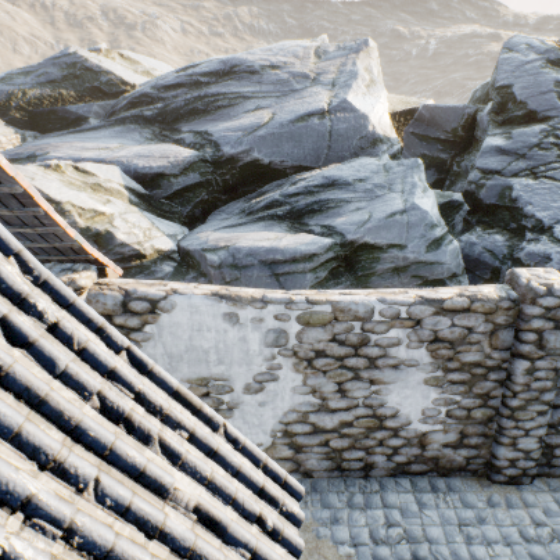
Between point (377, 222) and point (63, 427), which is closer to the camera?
point (63, 427)

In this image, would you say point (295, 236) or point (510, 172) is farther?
point (510, 172)

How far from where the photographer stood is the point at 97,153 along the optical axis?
47.7 ft

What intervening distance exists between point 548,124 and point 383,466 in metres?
10.1

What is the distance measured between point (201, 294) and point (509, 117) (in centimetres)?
1179

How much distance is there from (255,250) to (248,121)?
722 cm

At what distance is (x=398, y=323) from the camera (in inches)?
230

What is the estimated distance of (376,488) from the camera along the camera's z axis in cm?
682

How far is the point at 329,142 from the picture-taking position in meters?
13.8

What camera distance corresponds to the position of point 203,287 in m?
6.03

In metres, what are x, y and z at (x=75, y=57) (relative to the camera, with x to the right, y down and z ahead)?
(-9.97, -10.96, 21.46)

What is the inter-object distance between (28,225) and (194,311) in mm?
2113

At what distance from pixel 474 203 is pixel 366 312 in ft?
24.1

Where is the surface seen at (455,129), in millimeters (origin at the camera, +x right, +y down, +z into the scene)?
(6418, -5504, 15184)

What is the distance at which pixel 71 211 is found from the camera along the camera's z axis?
10.8 metres

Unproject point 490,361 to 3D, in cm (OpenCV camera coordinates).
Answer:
(287, 108, 600)

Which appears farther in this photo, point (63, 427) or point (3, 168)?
point (3, 168)

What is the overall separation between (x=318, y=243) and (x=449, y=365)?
399cm

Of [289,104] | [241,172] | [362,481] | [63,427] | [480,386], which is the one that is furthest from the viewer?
[289,104]

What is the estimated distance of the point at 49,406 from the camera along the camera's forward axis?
2217 mm

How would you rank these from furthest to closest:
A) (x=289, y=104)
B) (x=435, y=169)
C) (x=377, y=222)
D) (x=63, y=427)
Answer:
(x=435, y=169), (x=289, y=104), (x=377, y=222), (x=63, y=427)

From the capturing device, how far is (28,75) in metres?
21.1

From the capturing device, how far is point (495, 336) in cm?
582
